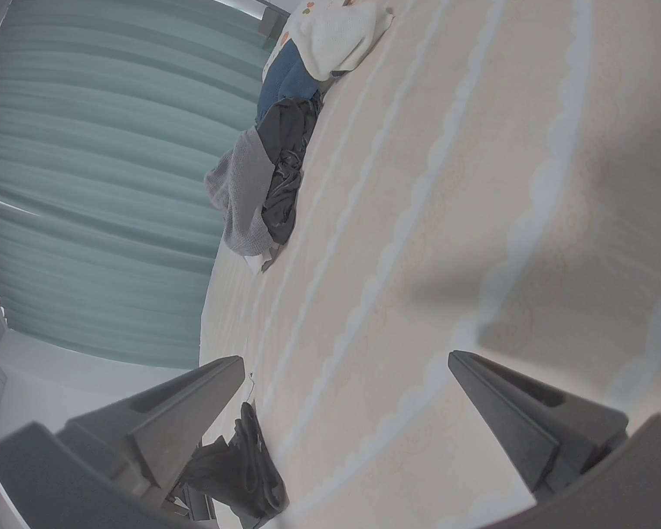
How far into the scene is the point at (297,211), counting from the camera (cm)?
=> 32.5 centimeters
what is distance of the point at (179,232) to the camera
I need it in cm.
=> 146.8 centimeters
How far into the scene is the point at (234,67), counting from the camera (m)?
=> 1.003 meters
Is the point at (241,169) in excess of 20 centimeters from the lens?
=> yes
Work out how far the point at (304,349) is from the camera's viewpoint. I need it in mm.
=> 239 millimeters
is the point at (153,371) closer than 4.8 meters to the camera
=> yes
